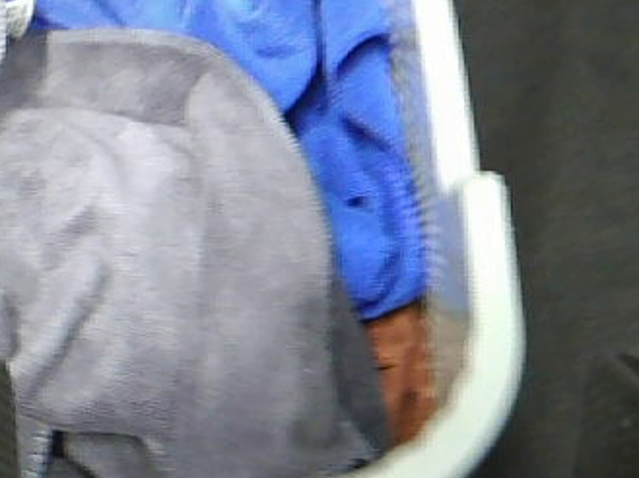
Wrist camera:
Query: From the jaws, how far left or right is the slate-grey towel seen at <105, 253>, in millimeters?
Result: 64 mm to the left
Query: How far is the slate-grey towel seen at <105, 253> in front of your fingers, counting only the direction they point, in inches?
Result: roughly 8.0 in
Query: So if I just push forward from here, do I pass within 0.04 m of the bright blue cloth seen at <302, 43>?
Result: yes
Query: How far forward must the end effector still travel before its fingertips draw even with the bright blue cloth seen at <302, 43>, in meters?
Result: roughly 0.291 m
